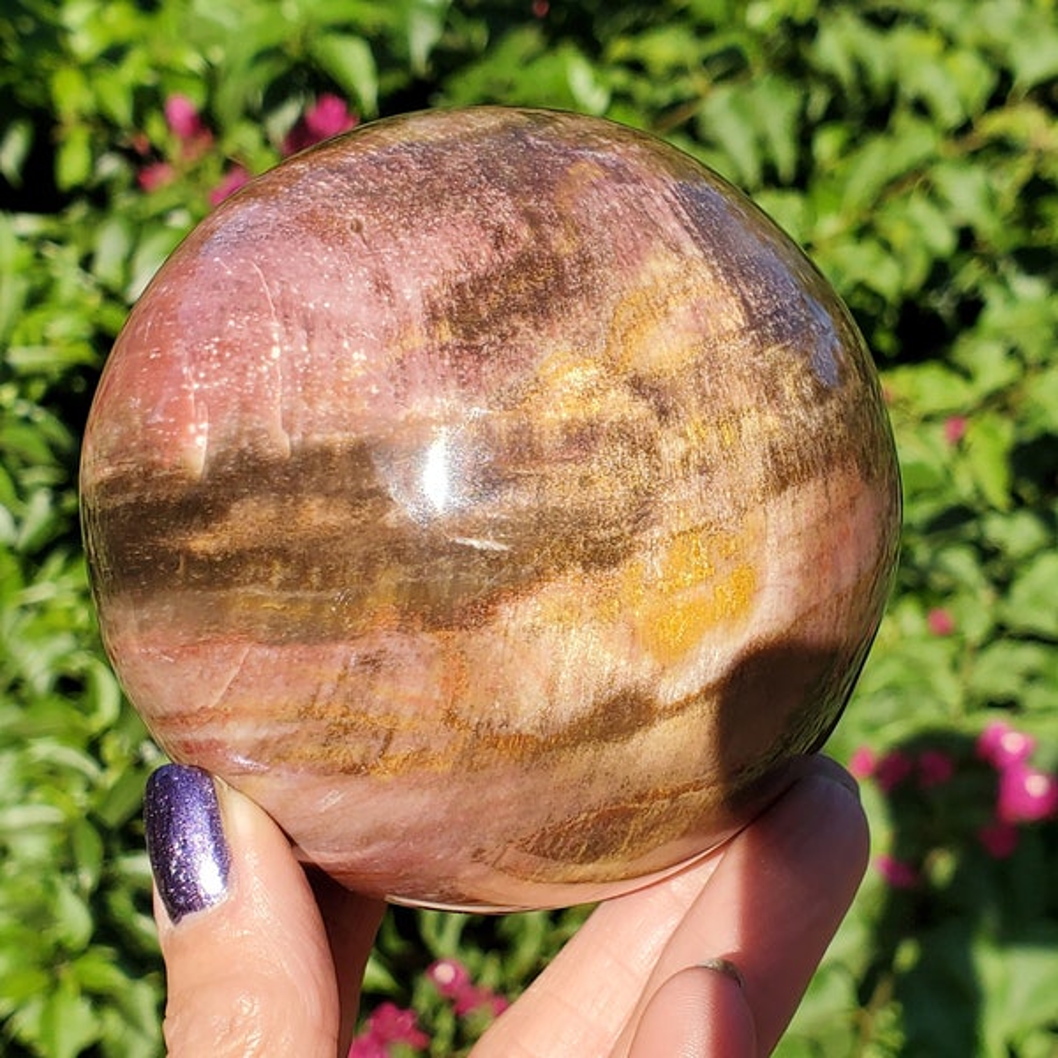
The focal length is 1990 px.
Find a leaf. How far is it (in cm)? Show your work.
Position in the image: (991, 457)
Endpoints: (986, 413), (997, 508)
Span in pixels = √((997 - 986)² + (508 - 413)²) = 96 px
Actual span ≈ 2.8 cm
Depth = focal length × actual span / span in pixels = 1990 × 2.8 / 96 = 58.0 cm
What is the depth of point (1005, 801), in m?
0.51
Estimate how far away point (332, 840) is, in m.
0.35
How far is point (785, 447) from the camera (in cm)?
34.7
